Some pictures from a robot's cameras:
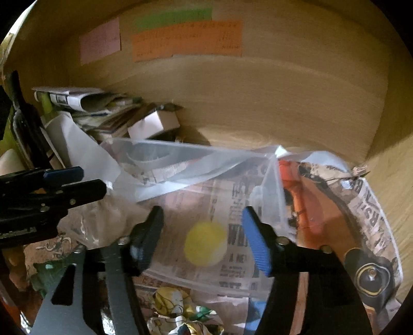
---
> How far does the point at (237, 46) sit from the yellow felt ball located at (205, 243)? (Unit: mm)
289 mm.
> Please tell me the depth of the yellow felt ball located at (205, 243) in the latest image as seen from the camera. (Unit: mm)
179 mm.
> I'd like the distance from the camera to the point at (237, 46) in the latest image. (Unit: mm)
189 mm.
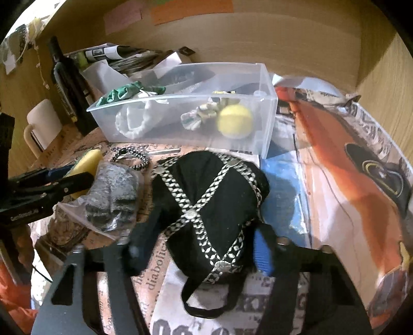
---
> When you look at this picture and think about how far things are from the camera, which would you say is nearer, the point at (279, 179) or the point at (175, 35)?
The point at (279, 179).
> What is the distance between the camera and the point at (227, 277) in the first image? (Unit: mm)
145 mm.
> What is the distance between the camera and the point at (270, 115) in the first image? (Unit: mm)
250 mm.
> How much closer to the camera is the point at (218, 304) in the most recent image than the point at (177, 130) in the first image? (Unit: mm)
219 mm.
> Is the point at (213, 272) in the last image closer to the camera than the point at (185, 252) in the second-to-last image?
Yes.
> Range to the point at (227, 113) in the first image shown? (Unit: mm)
272 mm.
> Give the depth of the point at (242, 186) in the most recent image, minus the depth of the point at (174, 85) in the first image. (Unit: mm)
-156 mm.
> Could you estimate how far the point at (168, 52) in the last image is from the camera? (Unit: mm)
284 mm.
